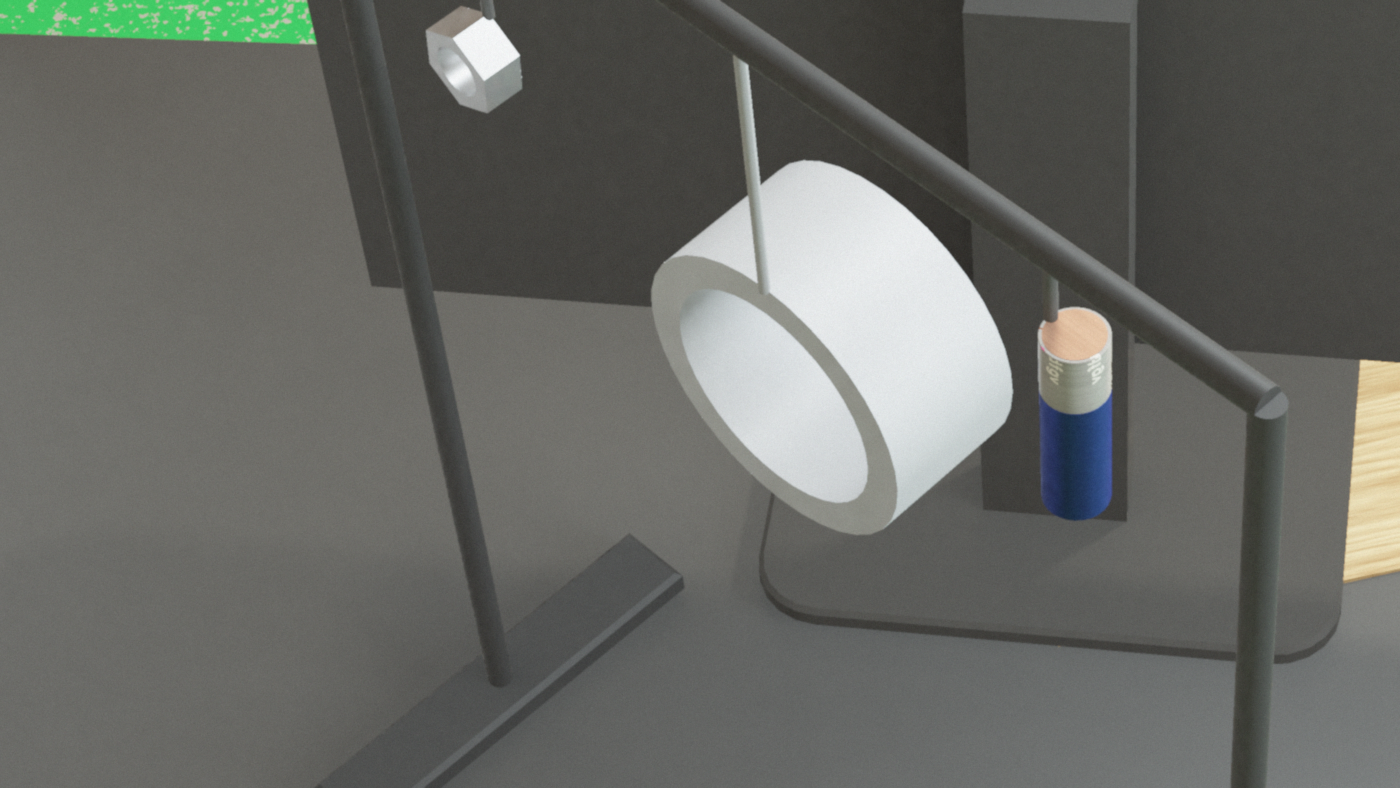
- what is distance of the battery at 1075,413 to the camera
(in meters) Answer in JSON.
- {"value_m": 0.97}
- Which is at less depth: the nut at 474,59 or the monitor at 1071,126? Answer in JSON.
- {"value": "nut"}
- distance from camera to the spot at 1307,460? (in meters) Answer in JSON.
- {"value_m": 1.48}
